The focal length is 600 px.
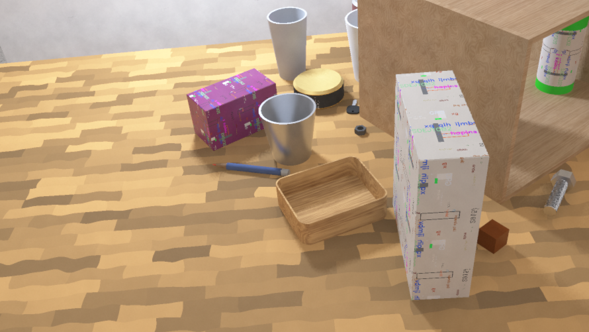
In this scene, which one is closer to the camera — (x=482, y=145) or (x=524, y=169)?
(x=482, y=145)

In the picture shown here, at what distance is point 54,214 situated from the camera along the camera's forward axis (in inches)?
33.09

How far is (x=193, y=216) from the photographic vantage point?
2.667 ft

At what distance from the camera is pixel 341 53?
1147 mm

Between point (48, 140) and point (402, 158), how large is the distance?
24.40 inches

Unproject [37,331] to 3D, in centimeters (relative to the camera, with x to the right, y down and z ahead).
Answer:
(-29.2, 18.7, 68.1)

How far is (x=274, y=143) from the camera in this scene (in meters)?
0.861

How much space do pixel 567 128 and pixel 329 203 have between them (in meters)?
0.380

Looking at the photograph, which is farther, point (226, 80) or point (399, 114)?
point (226, 80)

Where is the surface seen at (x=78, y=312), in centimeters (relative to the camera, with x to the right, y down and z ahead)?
(-25.1, 17.0, 69.7)

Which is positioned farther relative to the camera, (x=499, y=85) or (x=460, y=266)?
(x=499, y=85)

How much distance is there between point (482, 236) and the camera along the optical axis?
71.8 cm

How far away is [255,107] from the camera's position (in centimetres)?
93.3

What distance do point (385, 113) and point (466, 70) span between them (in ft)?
0.642

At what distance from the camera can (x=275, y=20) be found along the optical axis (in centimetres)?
105.8

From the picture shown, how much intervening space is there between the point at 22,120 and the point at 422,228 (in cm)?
76.5

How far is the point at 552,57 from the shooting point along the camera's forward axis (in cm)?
92.8
